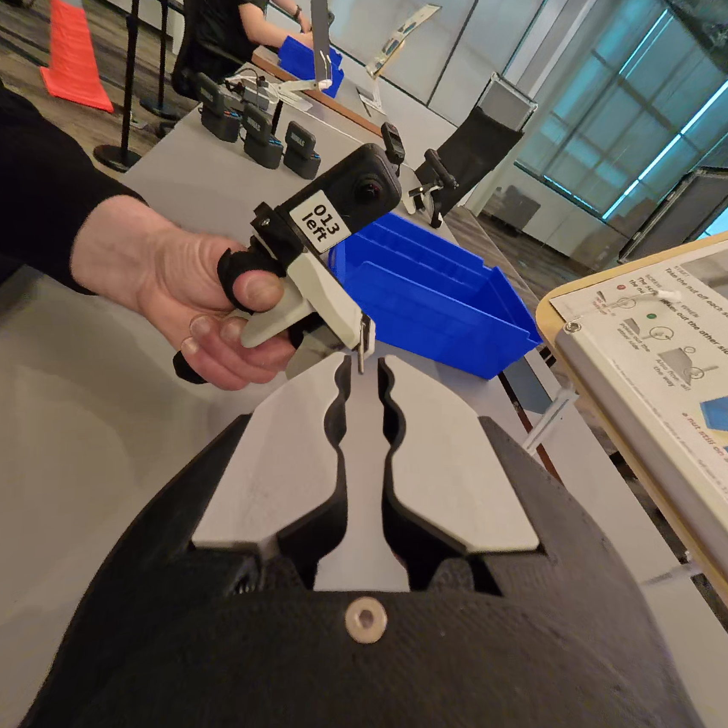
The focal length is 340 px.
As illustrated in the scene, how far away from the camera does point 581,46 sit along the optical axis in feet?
13.580

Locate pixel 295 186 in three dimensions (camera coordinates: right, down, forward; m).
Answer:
(-0.149, -0.384, 0.766)

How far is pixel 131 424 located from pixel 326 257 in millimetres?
402

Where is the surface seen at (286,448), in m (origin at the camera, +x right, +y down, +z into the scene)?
(-0.019, 0.021, 0.084)

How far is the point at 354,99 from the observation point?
2008 millimetres

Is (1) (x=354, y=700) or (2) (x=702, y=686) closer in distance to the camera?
(1) (x=354, y=700)

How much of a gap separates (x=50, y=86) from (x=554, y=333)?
290.2 cm

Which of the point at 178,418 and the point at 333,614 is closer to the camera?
the point at 333,614

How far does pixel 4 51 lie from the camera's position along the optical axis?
2.062 meters

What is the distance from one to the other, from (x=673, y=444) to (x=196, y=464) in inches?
9.97

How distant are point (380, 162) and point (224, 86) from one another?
46.85 inches

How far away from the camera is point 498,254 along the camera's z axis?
13.883 feet

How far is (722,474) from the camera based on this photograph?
0.199 metres

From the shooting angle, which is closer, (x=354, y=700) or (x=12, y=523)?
(x=354, y=700)

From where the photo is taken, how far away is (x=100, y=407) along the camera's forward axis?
24.8 cm

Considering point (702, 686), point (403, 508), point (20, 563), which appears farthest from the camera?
point (702, 686)

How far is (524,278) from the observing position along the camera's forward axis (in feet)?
13.236

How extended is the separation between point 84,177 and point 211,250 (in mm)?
127

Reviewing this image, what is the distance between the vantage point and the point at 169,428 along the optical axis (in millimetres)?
260

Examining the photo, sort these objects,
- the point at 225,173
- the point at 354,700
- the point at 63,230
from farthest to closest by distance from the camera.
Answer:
1. the point at 225,173
2. the point at 63,230
3. the point at 354,700

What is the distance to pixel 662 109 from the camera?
4.680 metres

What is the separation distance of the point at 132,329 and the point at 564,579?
0.351 metres

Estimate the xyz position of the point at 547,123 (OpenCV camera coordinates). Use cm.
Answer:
(244.5, -318.1, 471.3)
